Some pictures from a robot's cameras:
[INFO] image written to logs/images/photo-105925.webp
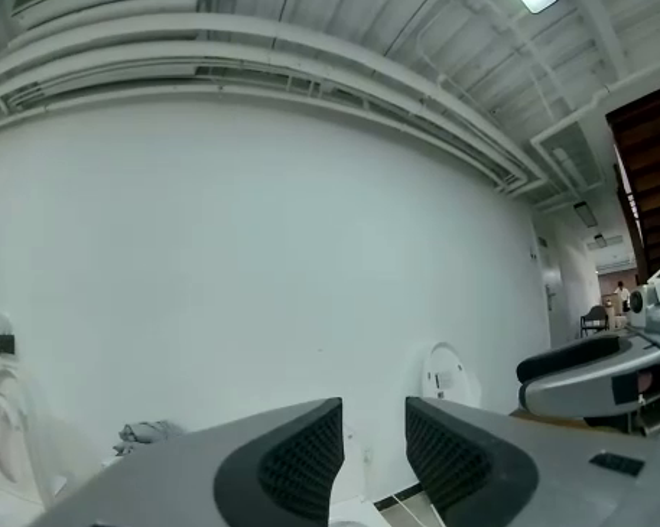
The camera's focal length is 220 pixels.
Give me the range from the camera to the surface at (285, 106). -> Around 1.34 meters
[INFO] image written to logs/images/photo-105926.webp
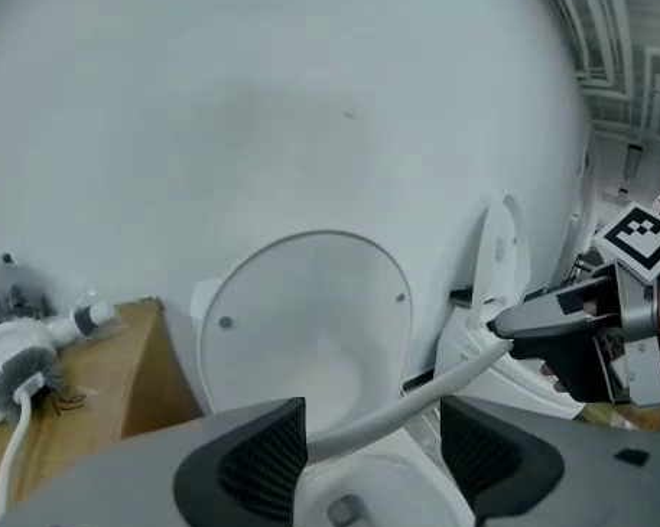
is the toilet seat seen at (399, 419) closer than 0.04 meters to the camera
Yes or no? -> No
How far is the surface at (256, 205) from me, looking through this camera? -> Around 0.44 meters
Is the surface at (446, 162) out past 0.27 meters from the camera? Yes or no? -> Yes
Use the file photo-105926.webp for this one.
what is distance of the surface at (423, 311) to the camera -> Around 0.78 meters
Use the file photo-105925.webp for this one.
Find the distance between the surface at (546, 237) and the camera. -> Around 2.26 meters
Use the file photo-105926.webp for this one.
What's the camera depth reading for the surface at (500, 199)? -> Around 0.68 meters
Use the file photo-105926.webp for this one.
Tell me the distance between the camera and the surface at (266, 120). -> Around 0.40 meters
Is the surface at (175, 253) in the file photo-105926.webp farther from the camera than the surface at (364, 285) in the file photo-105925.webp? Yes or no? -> No
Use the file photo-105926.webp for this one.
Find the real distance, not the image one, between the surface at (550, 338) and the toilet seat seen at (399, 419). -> Around 0.15 meters
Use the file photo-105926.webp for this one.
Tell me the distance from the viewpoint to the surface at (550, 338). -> Around 0.11 meters
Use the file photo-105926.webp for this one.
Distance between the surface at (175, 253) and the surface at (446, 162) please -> Around 0.75 meters
